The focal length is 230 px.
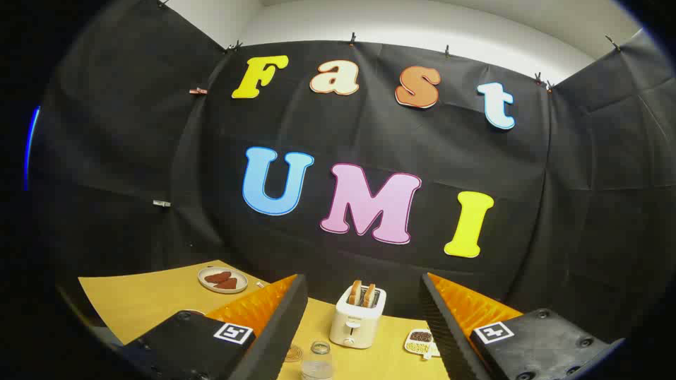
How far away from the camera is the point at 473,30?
2.823 ft

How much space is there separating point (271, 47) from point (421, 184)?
1.200 meters

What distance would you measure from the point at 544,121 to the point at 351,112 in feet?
3.105

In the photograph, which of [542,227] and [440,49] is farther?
[440,49]

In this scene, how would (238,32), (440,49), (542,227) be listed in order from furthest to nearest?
(238,32), (440,49), (542,227)

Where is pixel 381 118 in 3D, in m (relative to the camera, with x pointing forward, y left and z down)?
(0.888, -0.170, -0.335)

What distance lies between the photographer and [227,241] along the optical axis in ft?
3.337

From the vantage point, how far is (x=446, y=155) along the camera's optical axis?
822mm

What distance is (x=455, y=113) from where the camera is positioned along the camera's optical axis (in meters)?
0.827

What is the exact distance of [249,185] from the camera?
99.0 cm

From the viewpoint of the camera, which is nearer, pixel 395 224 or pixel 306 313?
pixel 306 313

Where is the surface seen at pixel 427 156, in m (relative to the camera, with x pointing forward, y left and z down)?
(0.836, -0.343, -0.148)

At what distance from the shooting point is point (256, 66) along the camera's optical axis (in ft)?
3.521

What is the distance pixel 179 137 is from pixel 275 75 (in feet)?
2.230

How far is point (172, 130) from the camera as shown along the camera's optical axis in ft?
3.334

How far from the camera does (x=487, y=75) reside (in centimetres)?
80.8

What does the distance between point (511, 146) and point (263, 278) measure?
1284mm

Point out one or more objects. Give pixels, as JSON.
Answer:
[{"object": "bottle", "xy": [318, 368]}]
